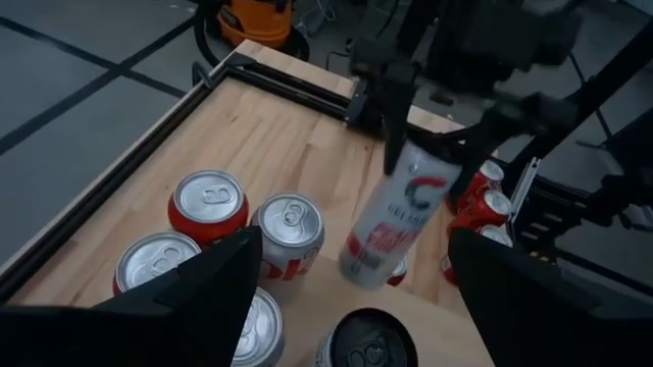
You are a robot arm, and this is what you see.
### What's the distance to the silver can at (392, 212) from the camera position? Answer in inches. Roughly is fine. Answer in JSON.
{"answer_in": 11}

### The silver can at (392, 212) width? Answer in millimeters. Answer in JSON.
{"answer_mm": 54}

